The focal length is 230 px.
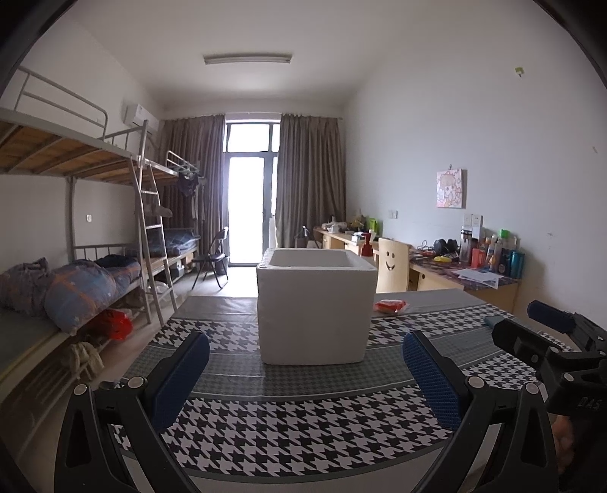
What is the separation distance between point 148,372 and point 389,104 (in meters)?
3.025

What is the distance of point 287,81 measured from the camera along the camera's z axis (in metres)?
2.809

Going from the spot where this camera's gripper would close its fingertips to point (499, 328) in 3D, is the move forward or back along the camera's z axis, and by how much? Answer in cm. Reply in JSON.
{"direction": "back", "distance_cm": 2.2}

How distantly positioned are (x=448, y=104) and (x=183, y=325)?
7.047 ft

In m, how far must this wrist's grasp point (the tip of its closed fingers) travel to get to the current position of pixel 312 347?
0.229

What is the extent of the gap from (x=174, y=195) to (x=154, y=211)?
198.0 centimetres

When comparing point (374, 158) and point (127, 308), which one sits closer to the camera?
point (127, 308)

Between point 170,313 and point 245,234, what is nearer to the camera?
point 170,313

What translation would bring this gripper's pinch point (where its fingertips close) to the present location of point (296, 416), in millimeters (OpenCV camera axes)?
(-11, 151, 112)

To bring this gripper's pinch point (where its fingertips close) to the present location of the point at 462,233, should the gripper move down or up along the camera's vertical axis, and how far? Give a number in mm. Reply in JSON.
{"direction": "up", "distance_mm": 226}

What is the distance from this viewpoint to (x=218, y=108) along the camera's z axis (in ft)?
10.535

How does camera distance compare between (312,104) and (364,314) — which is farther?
(312,104)

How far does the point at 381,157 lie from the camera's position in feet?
8.271

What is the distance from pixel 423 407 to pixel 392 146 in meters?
2.625

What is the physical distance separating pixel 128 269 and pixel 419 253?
2.132 m

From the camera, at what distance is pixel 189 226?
11.450 ft

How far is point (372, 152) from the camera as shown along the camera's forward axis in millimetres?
2755

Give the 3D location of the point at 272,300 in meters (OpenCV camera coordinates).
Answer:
(-0.044, 0.049, 0.318)

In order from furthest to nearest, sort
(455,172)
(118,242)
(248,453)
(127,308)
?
(118,242)
(127,308)
(455,172)
(248,453)

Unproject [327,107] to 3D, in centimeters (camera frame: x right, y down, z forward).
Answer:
(40.1, -282.9, 353.6)

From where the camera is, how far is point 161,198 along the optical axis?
3.347 m

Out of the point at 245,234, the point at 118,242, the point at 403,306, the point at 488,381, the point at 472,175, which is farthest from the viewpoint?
the point at 245,234

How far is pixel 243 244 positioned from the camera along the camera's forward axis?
393.4 cm

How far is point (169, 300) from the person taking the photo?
7.470 ft

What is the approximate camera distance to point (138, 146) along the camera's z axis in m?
2.565

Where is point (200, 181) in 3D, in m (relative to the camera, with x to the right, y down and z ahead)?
(-1.604, -1.276, 3.191)

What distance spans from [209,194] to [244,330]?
3.562m
